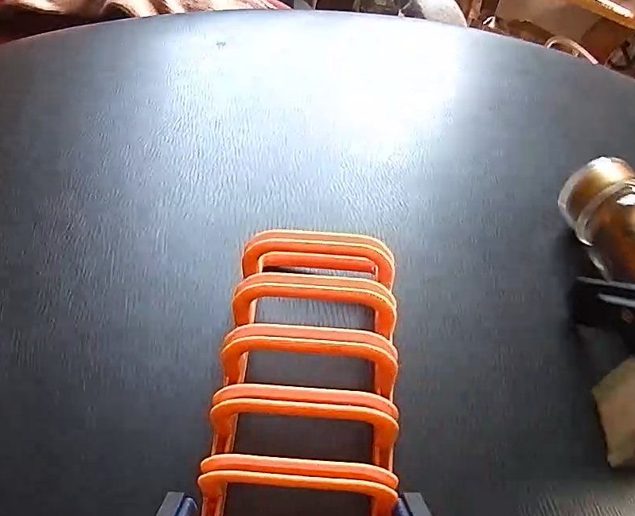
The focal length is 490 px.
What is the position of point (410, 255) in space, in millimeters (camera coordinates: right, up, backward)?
(37, 2, -193)

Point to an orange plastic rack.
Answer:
(306, 422)

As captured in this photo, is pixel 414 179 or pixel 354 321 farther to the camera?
pixel 414 179

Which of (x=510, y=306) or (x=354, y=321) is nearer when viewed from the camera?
(x=354, y=321)

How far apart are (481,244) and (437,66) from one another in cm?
18.1

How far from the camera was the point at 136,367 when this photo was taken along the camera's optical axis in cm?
14.2

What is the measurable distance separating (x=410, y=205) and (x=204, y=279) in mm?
97

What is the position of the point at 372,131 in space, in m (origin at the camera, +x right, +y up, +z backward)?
(0.028, 0.067, -0.249)

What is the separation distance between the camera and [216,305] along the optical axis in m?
0.162

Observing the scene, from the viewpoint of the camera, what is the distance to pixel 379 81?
29.2cm

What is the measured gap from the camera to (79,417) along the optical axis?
128 mm

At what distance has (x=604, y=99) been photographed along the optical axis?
15.21 inches

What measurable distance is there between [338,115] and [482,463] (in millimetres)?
186

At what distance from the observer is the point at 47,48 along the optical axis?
28.6 centimetres

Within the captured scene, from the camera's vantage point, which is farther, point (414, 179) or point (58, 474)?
point (414, 179)

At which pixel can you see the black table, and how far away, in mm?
(112, 200), 190 mm

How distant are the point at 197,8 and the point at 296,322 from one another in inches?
15.22

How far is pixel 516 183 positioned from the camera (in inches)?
9.67

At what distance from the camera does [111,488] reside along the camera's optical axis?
0.379ft
